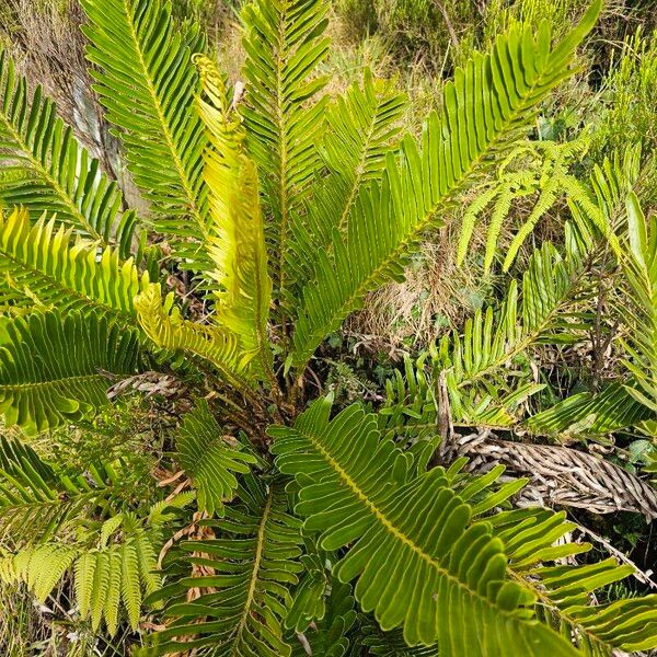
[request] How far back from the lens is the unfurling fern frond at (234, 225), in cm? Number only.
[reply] 131
